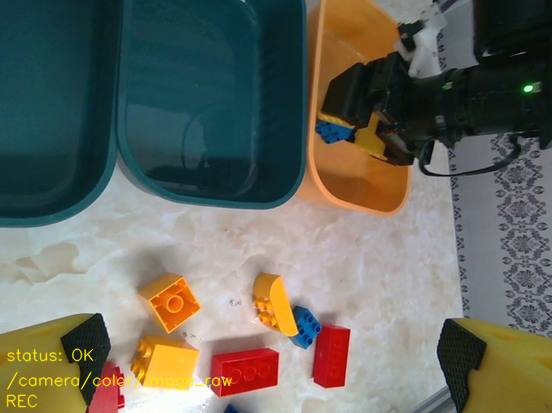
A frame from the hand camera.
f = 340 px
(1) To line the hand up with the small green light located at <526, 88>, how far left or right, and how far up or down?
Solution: right: 17.6 cm, up: 4.5 cm
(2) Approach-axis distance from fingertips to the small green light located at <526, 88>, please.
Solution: 17.8 cm
